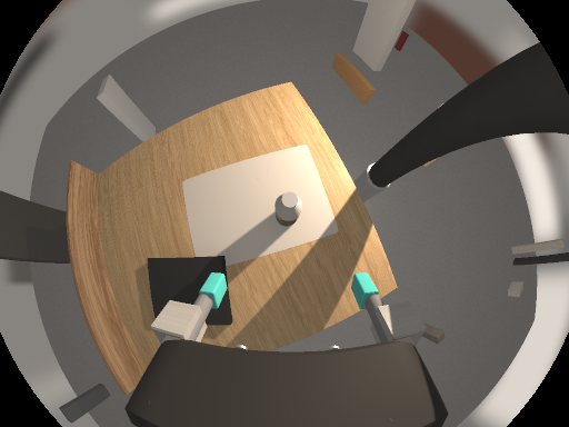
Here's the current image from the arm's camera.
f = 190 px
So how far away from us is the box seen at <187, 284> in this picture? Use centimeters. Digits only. 44.6
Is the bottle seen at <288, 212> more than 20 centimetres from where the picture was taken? Yes
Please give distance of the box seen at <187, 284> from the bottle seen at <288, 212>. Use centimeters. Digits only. 33.7
